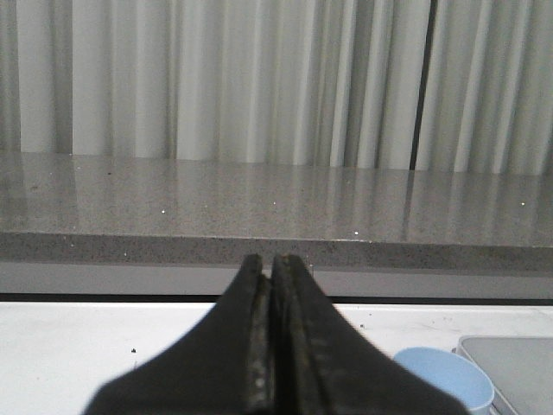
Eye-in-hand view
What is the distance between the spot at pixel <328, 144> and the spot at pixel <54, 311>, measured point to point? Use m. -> 0.743 m.
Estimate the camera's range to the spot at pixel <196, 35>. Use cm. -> 101.4 cm.
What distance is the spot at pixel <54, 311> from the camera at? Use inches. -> 21.6 in.
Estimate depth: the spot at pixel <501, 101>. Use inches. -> 44.1 in.
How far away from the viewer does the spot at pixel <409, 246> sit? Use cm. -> 59.6 cm.
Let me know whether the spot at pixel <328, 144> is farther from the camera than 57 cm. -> Yes.
